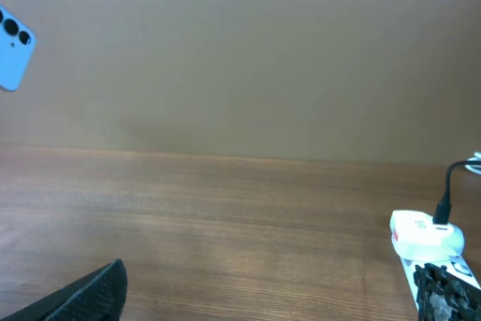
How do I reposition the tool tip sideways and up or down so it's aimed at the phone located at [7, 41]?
Left by 254 millimeters, then up by 61 millimeters.
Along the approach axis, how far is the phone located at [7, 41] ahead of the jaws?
235 millimeters.
